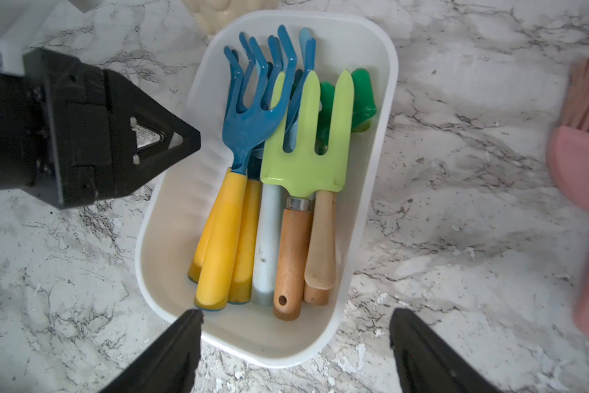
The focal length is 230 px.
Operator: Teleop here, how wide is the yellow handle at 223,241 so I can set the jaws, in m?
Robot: around 0.023 m
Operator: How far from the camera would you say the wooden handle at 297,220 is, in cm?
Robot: around 17.7 cm
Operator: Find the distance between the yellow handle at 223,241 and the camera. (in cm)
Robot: around 18.4 cm
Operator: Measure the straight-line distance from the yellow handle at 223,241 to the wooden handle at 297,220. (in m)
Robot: around 0.061 m
